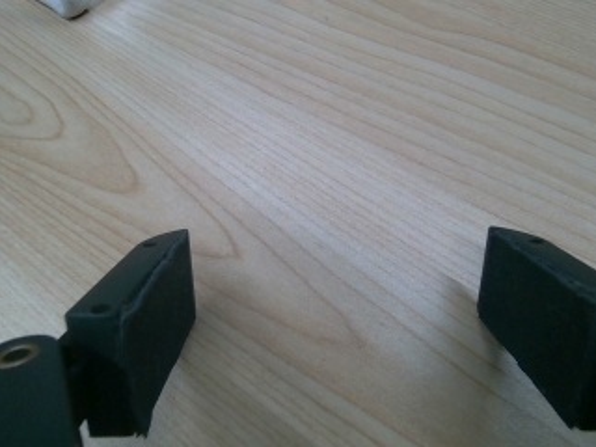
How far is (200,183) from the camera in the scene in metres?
0.126

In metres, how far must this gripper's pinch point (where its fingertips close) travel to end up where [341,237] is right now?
0.005

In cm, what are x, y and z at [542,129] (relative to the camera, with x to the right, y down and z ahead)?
(8.3, -3.2, 13.6)

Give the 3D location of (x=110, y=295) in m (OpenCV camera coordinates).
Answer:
(-0.029, 0.011, 0.063)

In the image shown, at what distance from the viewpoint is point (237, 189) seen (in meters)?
0.125

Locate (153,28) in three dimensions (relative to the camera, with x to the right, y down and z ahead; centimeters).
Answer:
(-5.8, -7.9, 16.4)

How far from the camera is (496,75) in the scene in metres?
0.149

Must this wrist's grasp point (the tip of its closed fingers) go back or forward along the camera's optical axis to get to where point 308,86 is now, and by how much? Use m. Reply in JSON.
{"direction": "forward", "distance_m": 0.035}

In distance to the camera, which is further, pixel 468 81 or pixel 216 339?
pixel 468 81

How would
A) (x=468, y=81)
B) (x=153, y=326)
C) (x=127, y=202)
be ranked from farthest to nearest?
(x=468, y=81) → (x=127, y=202) → (x=153, y=326)

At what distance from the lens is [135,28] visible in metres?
0.164

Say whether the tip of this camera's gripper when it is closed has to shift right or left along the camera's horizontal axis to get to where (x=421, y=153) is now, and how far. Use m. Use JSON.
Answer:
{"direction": "right", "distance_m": 0.030}

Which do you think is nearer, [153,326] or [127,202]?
[153,326]

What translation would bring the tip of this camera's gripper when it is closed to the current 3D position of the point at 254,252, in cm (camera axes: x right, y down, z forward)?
(-2.2, 0.2, 0.2)

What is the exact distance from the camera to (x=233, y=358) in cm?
10.0

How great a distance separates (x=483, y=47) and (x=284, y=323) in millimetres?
133

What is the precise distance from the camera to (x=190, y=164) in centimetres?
13.0

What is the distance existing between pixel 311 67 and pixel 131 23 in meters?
0.079

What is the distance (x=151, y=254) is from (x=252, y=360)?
40mm

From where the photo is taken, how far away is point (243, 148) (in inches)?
5.23

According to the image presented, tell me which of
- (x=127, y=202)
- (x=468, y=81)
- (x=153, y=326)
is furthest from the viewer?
(x=468, y=81)

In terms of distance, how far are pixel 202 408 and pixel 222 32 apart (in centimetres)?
13.8

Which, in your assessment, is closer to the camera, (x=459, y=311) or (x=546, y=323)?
(x=546, y=323)

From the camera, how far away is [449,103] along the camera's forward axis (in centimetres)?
14.2

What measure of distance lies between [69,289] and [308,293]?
0.210ft

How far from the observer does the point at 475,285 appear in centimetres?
10.9
